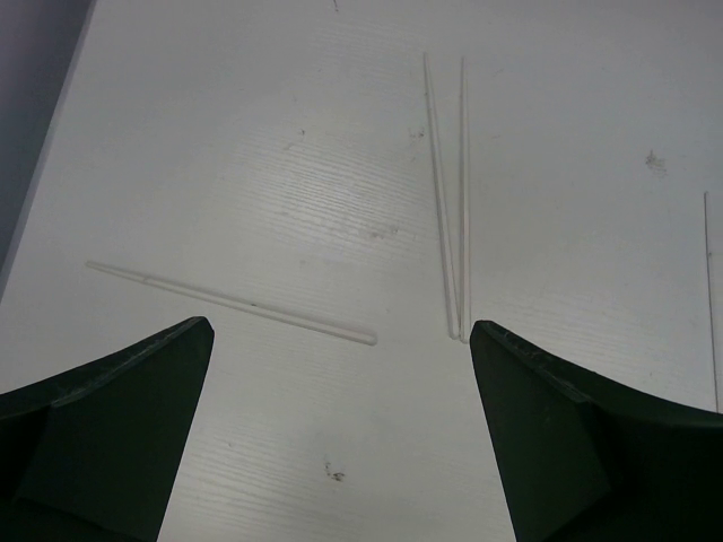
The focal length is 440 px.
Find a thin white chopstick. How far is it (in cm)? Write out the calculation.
Pixel: (359, 335)
Edges: (87, 266), (376, 339)
Size in pixels = √((376 − 87)² + (339 − 266)²) = 298 px
Actual size ≈ 23.0 cm
Depth = focal length × actual size ÷ size in pixels = 440 × 23.0 ÷ 298 = 34.0 cm
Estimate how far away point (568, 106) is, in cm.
35.7
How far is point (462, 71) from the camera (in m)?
0.358
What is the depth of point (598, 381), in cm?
9.0
